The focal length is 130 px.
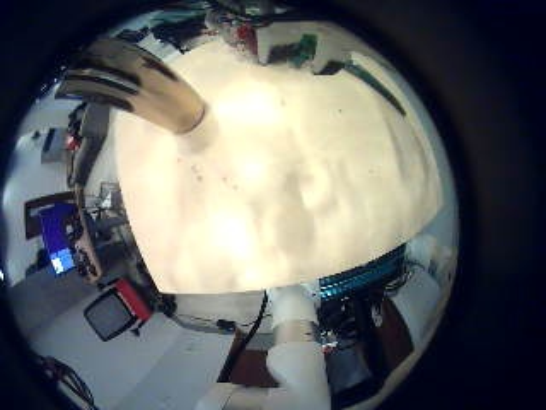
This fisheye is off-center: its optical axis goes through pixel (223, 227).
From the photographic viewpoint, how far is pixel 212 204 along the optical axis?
0.861ft

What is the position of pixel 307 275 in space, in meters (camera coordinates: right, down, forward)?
(0.171, 0.101, 0.227)

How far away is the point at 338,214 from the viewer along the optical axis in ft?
0.605

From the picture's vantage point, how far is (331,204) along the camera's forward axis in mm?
186

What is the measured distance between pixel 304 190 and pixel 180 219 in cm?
27.3

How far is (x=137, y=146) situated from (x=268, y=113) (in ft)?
1.227

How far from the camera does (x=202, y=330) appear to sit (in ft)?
4.940

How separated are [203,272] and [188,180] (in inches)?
8.89

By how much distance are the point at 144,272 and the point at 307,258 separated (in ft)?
6.227

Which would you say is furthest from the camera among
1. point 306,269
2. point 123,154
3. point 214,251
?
point 123,154

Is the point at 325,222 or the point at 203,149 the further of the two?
the point at 203,149

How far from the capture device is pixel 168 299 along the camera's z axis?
1.455 m

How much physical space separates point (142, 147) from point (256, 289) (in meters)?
0.495

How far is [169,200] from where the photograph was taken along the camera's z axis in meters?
0.297

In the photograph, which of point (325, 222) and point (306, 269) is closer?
point (325, 222)

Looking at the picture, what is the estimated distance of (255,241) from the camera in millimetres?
251

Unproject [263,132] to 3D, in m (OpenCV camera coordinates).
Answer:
(0.070, -0.176, 0.197)

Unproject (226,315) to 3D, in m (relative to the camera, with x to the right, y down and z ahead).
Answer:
(0.005, 1.021, 1.303)

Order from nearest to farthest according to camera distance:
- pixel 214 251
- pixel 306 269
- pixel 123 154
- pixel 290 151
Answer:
pixel 290 151 < pixel 306 269 < pixel 214 251 < pixel 123 154

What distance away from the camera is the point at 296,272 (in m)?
0.235

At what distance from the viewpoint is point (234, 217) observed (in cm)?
25.4

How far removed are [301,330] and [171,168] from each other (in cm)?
41.9

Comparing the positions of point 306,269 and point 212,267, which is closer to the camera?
point 306,269
